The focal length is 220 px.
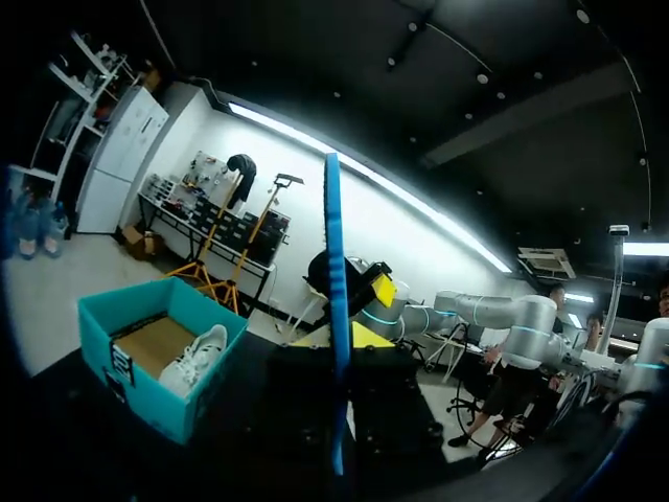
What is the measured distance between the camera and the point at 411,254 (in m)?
3.370

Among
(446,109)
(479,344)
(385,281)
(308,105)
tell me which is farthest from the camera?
(479,344)

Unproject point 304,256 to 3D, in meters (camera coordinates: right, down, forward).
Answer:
(-0.487, 0.151, 3.069)

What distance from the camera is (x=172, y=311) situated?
0.542 metres

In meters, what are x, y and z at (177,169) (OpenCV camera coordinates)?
(-2.617, -1.225, 2.686)

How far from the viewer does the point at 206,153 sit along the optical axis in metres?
2.800

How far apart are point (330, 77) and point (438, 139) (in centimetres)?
177.7

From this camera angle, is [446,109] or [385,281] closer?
[385,281]

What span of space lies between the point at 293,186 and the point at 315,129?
913 millimetres

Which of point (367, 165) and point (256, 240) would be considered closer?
point (256, 240)

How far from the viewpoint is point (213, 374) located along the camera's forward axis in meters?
0.312

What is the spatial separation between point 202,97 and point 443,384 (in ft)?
20.482

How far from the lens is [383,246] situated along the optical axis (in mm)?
3282

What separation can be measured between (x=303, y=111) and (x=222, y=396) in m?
3.473

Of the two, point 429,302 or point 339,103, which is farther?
point 429,302

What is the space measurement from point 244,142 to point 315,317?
9.536 feet

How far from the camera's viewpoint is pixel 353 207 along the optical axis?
322.3 cm

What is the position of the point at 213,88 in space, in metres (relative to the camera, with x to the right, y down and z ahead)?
(-2.009, -2.518, 2.410)

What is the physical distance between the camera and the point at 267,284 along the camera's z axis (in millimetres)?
3007

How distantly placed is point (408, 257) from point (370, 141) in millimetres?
1910

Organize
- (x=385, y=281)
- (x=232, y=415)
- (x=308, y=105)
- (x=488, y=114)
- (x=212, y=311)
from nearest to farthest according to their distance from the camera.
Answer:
(x=385, y=281)
(x=232, y=415)
(x=212, y=311)
(x=488, y=114)
(x=308, y=105)

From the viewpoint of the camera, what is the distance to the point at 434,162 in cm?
306.0

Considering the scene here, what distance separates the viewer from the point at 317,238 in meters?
3.100
